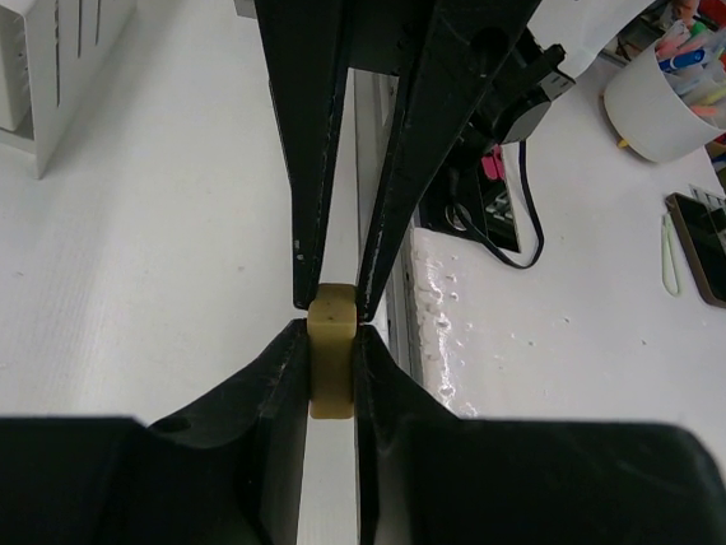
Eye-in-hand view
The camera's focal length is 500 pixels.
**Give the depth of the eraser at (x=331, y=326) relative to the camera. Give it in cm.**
I'd estimate 12.7 centimeters.

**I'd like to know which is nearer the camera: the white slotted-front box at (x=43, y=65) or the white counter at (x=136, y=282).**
That would be the white slotted-front box.

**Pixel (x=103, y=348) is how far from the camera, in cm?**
Depth: 28.0 centimeters.

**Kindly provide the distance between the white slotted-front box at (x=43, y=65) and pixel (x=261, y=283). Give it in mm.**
About 175 millimeters apart.

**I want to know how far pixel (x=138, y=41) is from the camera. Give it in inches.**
The depth is 15.1 inches.

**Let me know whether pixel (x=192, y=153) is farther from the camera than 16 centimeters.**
yes

